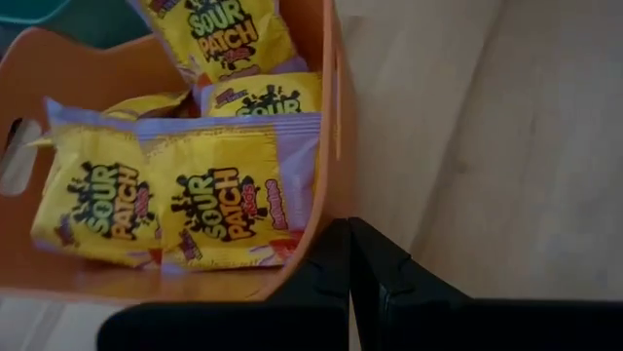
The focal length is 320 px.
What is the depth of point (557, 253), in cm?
12.8
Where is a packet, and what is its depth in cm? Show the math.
Location: (230, 166)
Edge pixels: (228, 118), (233, 267)
Apparent size = sqrt((233 - 228)^2 + (267 - 118)^2) = 149 px
Real size ≈ 6.4 cm
Distance = focal length * real size / apparent size = 320 * 6.4 / 149 = 13.7 cm
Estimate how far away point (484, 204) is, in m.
0.142
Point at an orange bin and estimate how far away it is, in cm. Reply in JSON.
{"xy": [88, 77], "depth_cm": 18.3}
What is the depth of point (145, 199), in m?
0.139
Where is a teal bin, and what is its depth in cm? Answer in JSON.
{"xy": [102, 23], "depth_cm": 18.7}
